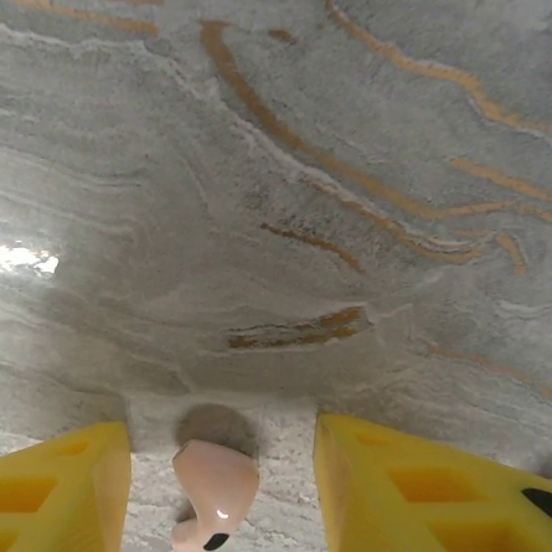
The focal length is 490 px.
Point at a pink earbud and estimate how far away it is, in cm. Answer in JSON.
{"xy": [215, 495], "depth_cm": 8.8}
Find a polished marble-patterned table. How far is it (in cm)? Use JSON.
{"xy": [314, 148], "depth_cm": 7.0}
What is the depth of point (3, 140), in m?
0.072
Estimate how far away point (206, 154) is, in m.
0.071
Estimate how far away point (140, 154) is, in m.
0.072
